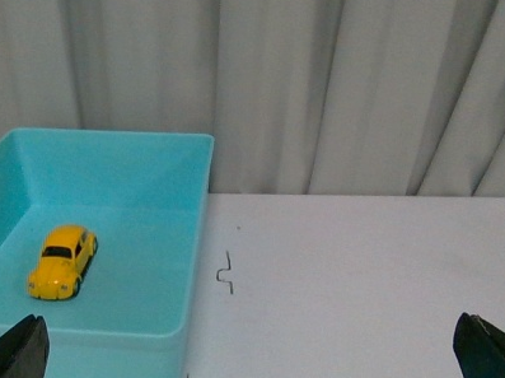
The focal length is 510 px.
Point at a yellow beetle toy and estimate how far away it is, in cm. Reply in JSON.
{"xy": [62, 261], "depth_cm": 47.1}
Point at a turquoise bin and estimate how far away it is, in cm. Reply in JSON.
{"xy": [159, 348], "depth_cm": 31.4}
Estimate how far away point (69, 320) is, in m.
0.463
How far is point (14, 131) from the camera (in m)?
0.576
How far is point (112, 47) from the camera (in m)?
0.556
